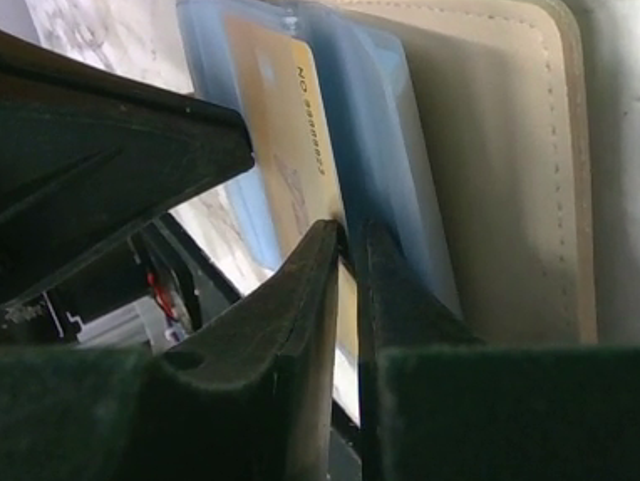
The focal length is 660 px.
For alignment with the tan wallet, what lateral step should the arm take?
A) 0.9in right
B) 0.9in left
A
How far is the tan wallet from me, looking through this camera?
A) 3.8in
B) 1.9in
A
